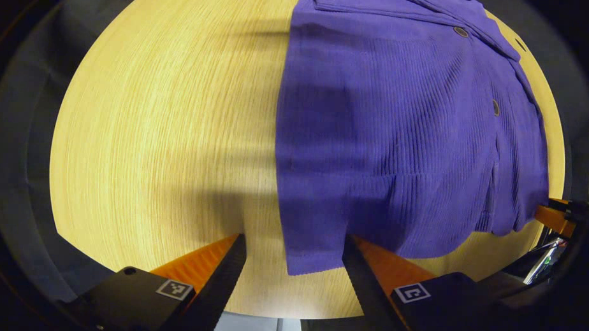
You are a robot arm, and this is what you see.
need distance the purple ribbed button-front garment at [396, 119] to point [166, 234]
Approx. 21.3 centimeters.
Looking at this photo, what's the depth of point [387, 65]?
Approx. 13.9 centimeters.
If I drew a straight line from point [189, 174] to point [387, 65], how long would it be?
Approx. 18.9 centimeters.
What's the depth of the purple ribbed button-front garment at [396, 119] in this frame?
Approx. 13.7 centimeters.
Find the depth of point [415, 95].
Approx. 13.8 centimeters.
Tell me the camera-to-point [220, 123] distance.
Approx. 14.3 centimeters.
